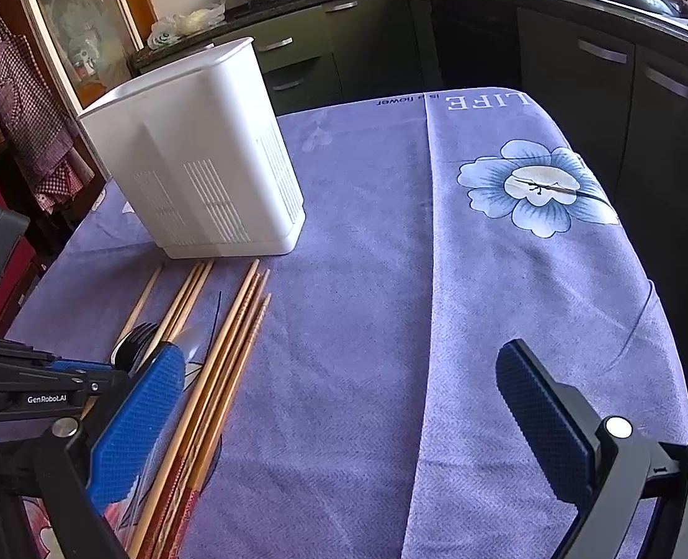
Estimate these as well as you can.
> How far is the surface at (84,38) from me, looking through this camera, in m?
0.985 m
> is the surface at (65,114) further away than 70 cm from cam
Yes
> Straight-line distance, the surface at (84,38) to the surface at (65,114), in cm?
36.8 cm
